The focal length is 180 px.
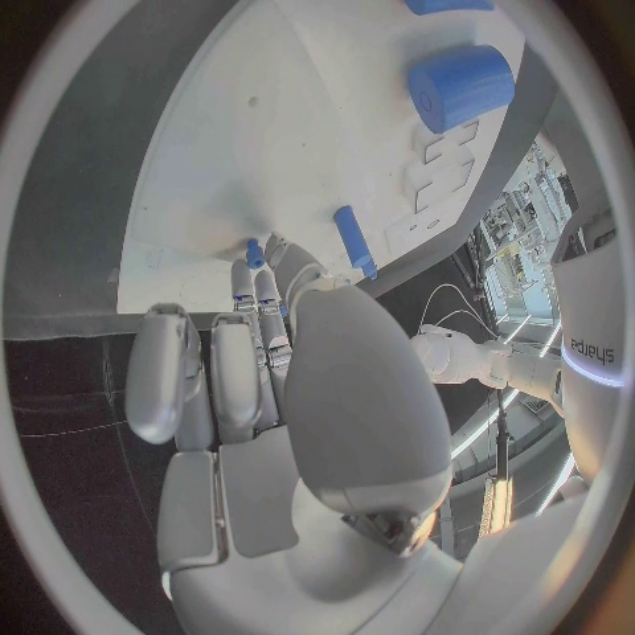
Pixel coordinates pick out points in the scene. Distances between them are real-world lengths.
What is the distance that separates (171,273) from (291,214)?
0.370 ft

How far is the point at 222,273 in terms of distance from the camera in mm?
162

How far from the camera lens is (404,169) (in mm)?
124

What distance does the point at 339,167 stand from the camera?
4.22 inches

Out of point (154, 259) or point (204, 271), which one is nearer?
point (154, 259)

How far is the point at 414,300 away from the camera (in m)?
0.683

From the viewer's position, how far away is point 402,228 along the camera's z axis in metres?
0.214

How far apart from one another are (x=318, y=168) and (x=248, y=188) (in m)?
0.047

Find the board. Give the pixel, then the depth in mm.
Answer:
[238,159], 78 mm

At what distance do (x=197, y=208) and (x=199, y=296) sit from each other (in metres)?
0.111

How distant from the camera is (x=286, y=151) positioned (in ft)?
0.278

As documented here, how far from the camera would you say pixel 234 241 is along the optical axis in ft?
0.436

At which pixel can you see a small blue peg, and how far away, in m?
(254, 253), 0.123 m

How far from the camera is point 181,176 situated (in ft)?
0.226

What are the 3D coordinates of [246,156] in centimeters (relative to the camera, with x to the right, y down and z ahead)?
(-3.5, -7.0, 7.8)

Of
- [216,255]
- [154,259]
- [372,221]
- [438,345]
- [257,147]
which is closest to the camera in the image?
[257,147]

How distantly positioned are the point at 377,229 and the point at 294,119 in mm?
162

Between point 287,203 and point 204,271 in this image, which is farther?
point 204,271

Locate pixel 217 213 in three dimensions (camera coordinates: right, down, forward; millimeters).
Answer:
(-63, -55, 102)

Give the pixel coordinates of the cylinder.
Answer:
[458,86]
